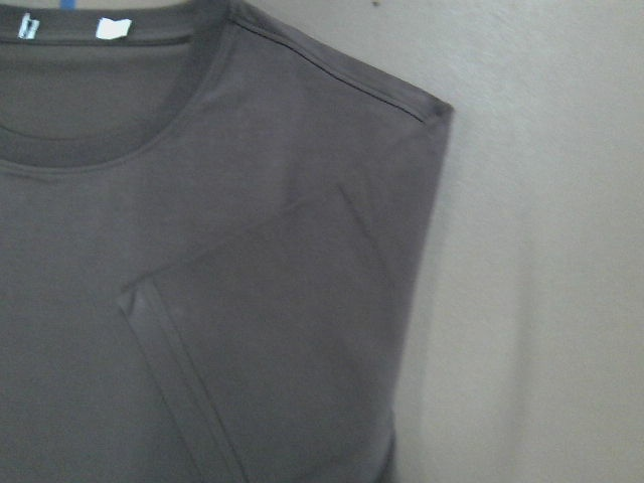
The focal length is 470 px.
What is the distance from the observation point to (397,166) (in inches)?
10.02

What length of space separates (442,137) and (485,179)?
0.033 m

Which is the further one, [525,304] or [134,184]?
[134,184]

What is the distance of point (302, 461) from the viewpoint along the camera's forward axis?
0.242 meters

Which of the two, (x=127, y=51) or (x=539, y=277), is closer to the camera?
(x=539, y=277)

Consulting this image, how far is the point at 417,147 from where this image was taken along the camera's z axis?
0.836 ft

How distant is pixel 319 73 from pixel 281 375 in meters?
0.168

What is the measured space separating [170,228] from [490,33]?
21.0 centimetres

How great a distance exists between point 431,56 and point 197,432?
242 millimetres

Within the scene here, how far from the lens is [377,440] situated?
0.240 metres

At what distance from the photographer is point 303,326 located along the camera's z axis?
250 millimetres

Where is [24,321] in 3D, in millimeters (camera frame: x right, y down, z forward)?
(-169, 46, 263)

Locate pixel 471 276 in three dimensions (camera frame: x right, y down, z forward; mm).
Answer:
(78, 19, 246)

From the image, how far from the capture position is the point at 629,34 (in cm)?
25.3

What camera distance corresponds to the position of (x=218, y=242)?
0.259 metres

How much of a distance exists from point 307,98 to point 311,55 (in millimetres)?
25

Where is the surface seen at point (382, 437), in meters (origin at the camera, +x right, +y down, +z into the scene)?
(0.031, 0.102, 0.240)

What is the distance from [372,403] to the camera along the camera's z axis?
24.3 centimetres

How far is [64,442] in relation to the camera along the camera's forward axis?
255 millimetres

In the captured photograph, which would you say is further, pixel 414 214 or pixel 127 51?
pixel 127 51

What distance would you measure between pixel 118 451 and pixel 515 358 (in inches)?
8.56
